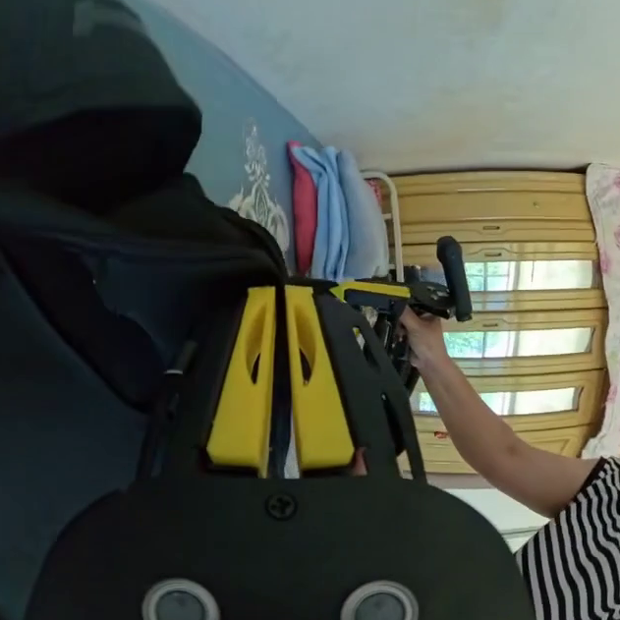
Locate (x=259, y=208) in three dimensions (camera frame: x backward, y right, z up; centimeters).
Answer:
(-51.7, -9.7, 20.1)

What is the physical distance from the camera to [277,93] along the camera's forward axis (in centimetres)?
54.8

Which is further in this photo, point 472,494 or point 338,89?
point 472,494

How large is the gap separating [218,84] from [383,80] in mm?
414

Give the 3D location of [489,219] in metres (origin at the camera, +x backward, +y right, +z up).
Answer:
(-1.250, 0.966, 0.463)

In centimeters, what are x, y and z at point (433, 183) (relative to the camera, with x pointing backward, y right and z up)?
(-133.0, 68.8, 67.7)

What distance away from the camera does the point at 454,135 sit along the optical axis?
84.5 cm

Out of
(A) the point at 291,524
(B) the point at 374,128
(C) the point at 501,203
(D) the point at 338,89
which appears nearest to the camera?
(A) the point at 291,524

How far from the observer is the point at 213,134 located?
374 millimetres

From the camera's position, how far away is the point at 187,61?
11.36 inches

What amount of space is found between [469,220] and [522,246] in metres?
0.337

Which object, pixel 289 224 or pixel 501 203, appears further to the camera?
pixel 501 203

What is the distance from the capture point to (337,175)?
0.626 meters

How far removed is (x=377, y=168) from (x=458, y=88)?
0.733 metres

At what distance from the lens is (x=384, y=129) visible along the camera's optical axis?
80.9 centimetres

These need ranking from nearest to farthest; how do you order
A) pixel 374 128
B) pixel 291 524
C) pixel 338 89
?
1. pixel 291 524
2. pixel 338 89
3. pixel 374 128

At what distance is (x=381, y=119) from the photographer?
737 mm

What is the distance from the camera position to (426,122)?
0.755 m

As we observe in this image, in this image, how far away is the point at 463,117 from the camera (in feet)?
2.284

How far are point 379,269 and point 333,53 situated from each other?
536 mm

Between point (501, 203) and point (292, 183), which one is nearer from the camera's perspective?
point (292, 183)

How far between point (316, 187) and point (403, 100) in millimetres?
391

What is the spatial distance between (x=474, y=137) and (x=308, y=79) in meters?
0.753
